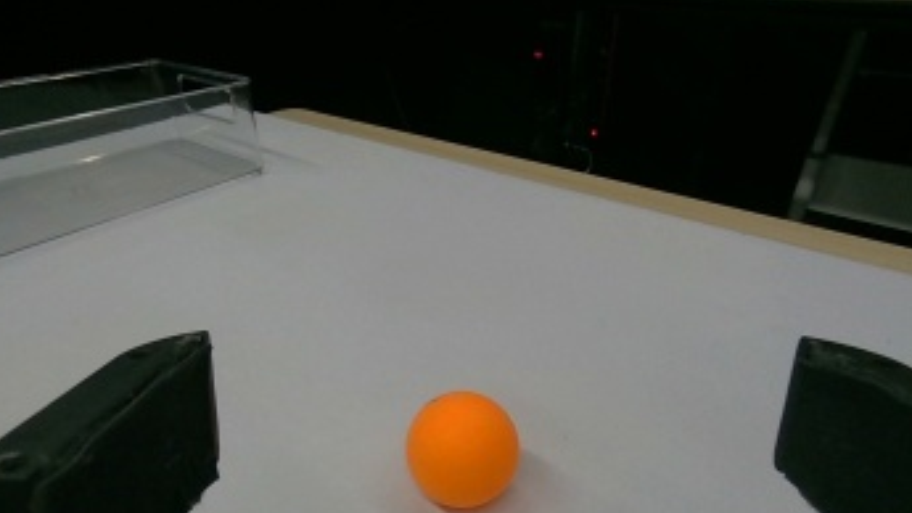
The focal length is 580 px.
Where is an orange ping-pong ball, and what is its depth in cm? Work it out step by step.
Location: (463, 442)
Edges: (463, 392), (463, 506)
Size in pixels = 506 − 392 = 114 px
Physical size ≈ 3.7 cm
Distance = focal length × physical size / size in pixels = 580 × 3.7 / 114 = 18.8 cm
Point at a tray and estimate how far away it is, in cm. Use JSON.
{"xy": [27, 157], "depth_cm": 35.0}
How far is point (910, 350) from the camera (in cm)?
26.8
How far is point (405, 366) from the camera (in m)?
0.27
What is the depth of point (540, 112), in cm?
147.0
